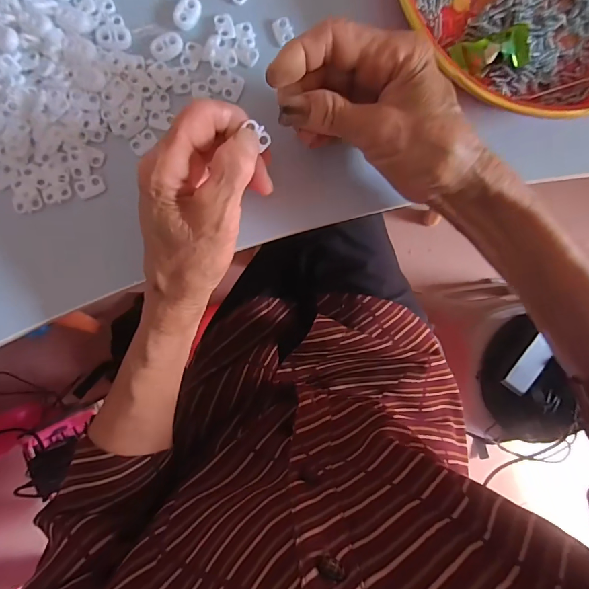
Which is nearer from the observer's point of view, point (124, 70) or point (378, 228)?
point (124, 70)

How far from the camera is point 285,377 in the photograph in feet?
1.287

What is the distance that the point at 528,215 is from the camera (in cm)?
21.3

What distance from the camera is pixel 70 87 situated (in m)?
0.245

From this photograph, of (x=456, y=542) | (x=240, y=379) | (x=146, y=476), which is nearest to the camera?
(x=456, y=542)

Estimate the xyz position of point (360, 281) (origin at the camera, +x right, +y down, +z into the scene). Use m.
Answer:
(0.072, -0.014, 0.418)

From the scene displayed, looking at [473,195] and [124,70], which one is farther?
[124,70]

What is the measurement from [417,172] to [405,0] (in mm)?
125

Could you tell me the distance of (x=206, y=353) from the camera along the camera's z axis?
40.7cm

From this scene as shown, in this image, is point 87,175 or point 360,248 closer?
point 87,175

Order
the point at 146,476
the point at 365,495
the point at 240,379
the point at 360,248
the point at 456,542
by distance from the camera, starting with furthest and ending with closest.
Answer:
the point at 360,248 → the point at 240,379 → the point at 146,476 → the point at 365,495 → the point at 456,542

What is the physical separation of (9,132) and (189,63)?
0.411 ft

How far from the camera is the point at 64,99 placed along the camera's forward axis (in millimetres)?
244

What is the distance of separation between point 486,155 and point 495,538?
213mm

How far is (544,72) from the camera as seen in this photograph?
26.9cm

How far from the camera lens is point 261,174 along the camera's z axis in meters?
0.231

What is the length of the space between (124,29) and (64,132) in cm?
8.0

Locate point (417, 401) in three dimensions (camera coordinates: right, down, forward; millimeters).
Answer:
(129, 113, 406)

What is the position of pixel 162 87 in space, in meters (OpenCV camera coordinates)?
(-0.090, -0.141, 0.258)

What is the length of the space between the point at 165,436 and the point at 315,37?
0.894 feet

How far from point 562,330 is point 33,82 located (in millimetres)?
380

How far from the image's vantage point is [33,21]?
23.4 centimetres

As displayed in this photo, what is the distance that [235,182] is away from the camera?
200 mm
